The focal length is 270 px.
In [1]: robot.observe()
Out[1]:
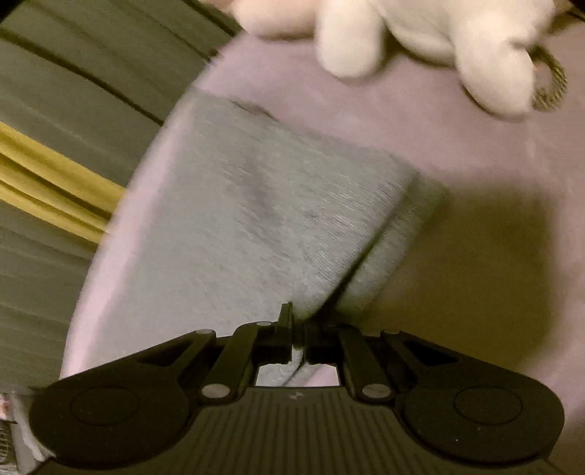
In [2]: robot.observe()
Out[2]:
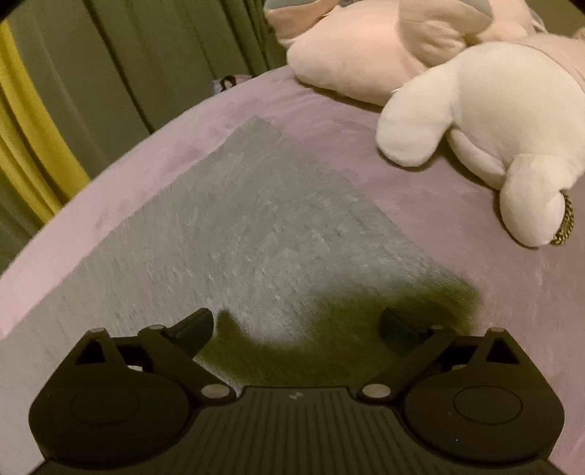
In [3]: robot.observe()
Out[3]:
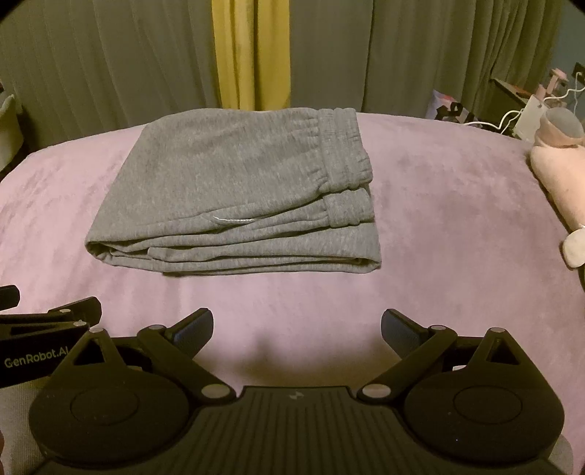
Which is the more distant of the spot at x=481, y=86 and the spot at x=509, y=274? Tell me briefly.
The spot at x=481, y=86 is further.
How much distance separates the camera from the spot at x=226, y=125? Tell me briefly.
36.8 centimeters or so.
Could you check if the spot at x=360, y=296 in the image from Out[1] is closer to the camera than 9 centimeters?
no
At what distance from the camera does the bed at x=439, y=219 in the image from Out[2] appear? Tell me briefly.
I'd say 19.7 centimeters.
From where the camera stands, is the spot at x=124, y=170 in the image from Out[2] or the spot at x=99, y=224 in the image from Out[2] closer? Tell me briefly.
The spot at x=99, y=224 in the image from Out[2].
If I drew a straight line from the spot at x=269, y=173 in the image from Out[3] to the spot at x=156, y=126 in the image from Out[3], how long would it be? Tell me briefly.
Approximately 22.0 centimeters.
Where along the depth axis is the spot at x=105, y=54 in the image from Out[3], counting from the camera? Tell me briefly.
Around 87.3 centimeters.
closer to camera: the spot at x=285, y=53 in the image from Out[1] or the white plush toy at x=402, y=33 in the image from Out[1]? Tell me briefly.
That's the white plush toy at x=402, y=33 in the image from Out[1].
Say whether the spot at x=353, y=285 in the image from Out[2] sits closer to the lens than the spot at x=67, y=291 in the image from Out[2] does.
yes
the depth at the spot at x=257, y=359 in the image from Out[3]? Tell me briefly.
It's roughly 24.9 centimeters from the lens.
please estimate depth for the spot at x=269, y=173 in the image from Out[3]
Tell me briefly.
Looks like 32.7 centimeters.
